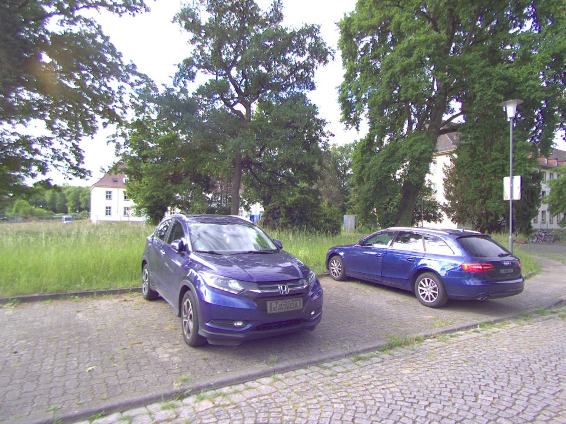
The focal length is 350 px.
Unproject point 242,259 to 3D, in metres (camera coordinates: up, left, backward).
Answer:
(-0.57, 0.50, -4.35)

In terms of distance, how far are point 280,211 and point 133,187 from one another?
74.3 feet

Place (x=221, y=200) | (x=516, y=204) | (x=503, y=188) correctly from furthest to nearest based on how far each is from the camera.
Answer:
(x=221, y=200)
(x=516, y=204)
(x=503, y=188)

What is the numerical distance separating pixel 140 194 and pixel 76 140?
2280cm

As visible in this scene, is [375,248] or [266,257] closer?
[266,257]

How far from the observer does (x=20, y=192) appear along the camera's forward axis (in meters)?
22.7

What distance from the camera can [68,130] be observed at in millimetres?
24511

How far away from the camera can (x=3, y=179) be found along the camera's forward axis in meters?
20.9

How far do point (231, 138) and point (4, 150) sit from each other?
15642mm

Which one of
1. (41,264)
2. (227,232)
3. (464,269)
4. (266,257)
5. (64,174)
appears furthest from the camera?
(64,174)

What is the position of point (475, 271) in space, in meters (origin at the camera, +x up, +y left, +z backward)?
(-0.99, -3.32, -6.10)

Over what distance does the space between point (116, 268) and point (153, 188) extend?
46765mm

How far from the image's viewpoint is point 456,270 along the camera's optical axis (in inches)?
246

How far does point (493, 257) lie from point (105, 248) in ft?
26.6

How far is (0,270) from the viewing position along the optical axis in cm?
646

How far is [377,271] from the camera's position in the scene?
25.7 feet

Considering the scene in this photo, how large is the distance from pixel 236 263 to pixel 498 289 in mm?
4759

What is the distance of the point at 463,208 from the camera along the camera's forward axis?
39845 mm

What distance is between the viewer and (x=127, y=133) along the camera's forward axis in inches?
1997

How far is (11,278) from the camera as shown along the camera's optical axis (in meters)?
6.50

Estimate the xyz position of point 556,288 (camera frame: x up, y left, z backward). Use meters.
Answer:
(-1.67, -6.18, -8.06)

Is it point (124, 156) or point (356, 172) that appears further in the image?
point (124, 156)

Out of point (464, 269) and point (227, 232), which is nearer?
point (227, 232)
